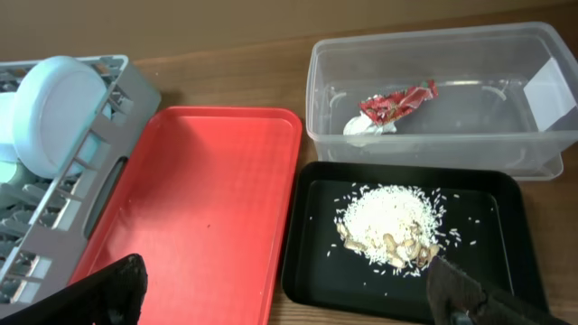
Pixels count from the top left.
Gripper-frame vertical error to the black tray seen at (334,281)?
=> Down: 216 mm.
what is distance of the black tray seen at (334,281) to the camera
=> 365 mm.
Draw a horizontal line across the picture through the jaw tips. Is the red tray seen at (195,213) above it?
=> Yes.
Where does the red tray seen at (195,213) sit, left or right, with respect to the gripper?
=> Left.
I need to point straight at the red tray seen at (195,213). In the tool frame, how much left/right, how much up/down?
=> Left: 141 mm; down: 187 mm.
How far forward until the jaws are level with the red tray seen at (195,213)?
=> 303 mm.
